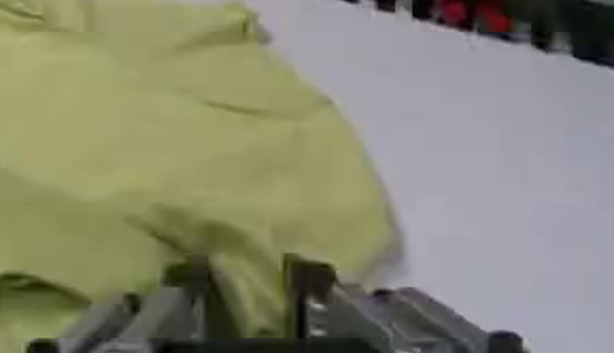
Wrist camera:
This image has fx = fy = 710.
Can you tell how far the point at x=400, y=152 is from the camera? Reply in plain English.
The camera is separated from the point at x=400, y=152 by 14.0 in.
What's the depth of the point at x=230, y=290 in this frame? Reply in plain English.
The point at x=230, y=290 sits 9.5 in from the camera.
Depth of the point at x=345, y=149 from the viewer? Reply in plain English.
In this image, the depth of the point at x=345, y=149 is roughly 13.3 in.
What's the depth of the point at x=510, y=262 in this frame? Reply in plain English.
Relative to the camera, the point at x=510, y=262 sits at a depth of 11.7 in.
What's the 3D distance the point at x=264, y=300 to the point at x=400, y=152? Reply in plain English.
distance from the point at x=264, y=300 to the point at x=400, y=152 is roughly 5.6 in
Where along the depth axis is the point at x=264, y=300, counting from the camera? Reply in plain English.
The distance from the camera to the point at x=264, y=300 is 9.5 in.
